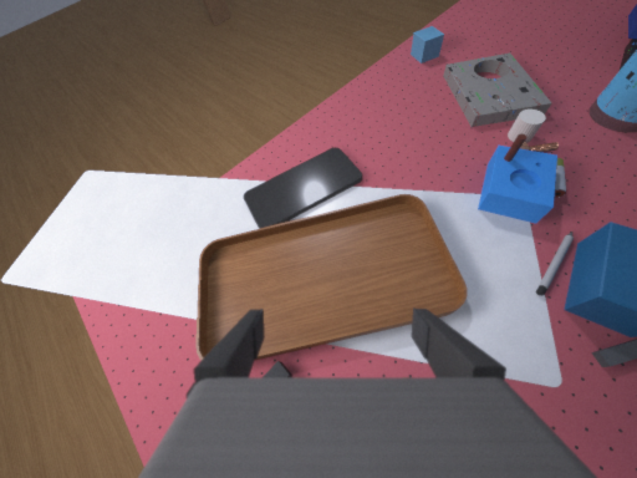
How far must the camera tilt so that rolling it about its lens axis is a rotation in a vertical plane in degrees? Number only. 60
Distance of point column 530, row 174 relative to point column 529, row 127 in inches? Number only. 3
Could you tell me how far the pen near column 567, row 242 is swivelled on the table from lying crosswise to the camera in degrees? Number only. 49
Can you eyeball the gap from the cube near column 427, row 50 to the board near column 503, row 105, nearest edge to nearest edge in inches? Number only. 2
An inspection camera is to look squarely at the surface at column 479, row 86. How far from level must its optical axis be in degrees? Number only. 90
